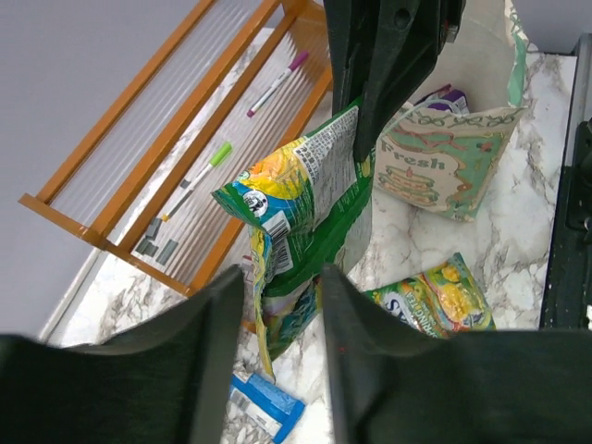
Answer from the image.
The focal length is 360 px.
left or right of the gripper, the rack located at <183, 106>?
Left

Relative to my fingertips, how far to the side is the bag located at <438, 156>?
17.4 cm to the right

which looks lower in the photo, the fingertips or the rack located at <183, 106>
The fingertips

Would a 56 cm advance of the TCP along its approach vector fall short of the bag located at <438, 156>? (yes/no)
No

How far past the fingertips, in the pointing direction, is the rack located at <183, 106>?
25.6 cm

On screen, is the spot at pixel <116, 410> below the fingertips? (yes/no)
Yes

